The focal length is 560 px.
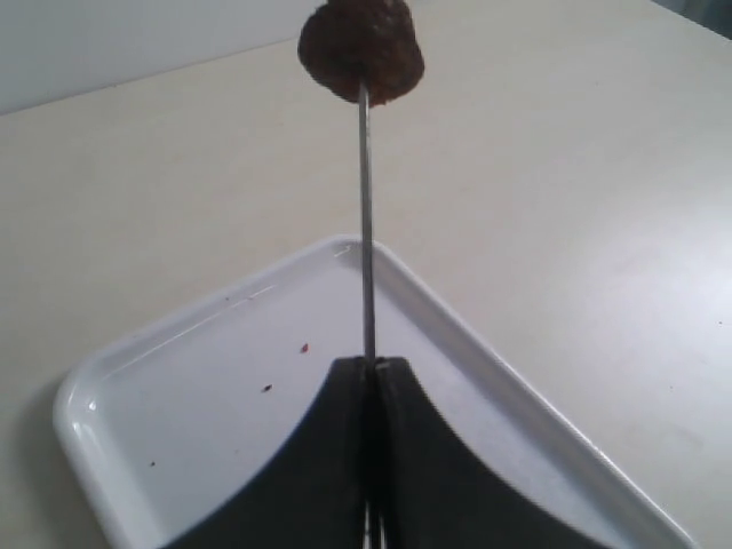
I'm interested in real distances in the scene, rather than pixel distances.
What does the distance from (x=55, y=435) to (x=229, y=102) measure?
0.919 feet

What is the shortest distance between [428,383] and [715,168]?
0.353m

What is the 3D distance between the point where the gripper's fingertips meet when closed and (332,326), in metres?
0.193

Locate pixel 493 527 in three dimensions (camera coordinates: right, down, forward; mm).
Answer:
(14, 30, 61)

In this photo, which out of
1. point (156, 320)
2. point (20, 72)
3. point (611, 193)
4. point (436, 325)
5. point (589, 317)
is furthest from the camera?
point (611, 193)

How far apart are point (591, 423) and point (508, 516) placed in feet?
0.857

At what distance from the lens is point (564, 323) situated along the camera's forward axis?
1.118ft

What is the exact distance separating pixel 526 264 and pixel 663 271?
9.8 centimetres

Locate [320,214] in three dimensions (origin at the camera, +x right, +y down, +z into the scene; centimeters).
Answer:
(-2.9, -2.3, 37.5)

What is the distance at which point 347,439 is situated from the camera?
0.274 ft

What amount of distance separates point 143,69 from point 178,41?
0.117 feet

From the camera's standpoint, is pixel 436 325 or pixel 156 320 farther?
pixel 436 325

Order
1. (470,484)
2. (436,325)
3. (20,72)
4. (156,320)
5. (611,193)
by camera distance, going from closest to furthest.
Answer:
(470,484) < (156,320) < (436,325) < (20,72) < (611,193)

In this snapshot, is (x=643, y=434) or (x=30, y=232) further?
(x=30, y=232)

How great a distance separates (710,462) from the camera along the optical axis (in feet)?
0.954

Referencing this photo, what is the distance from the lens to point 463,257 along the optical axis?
0.367m

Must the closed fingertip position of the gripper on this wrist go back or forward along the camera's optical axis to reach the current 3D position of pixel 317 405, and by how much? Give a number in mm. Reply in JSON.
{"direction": "back", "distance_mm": 26}

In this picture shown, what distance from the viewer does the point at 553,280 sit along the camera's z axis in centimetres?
36.4

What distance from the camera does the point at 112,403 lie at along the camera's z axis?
0.866ft

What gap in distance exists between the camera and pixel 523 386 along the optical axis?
297 mm

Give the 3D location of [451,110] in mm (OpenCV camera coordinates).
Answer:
(76, -120, 487)

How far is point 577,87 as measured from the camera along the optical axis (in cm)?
54.8

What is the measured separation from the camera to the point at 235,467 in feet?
0.828

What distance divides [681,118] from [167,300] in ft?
1.600

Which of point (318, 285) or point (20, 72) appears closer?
point (318, 285)

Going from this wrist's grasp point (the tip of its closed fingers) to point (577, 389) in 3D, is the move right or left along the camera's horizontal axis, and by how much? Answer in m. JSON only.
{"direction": "right", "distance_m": 0.115}

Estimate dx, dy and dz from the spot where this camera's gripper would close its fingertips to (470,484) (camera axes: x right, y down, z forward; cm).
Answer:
(1.2, -0.2, -4.8)
